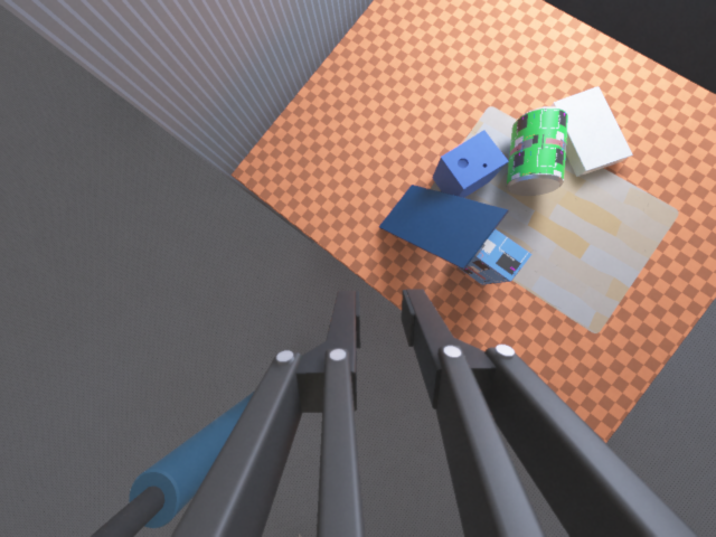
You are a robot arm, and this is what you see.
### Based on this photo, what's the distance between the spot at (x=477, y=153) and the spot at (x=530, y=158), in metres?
0.077

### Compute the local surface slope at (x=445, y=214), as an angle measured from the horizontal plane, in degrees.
38

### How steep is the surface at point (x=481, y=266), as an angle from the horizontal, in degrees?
89

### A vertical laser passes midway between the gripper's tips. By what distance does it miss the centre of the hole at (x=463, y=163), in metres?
0.233

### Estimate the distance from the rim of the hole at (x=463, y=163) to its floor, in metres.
0.005

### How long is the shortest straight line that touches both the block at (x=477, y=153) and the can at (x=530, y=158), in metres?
0.016

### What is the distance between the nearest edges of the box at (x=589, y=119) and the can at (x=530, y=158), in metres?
0.016

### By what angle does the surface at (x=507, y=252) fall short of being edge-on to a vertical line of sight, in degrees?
90

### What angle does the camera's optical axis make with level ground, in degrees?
82

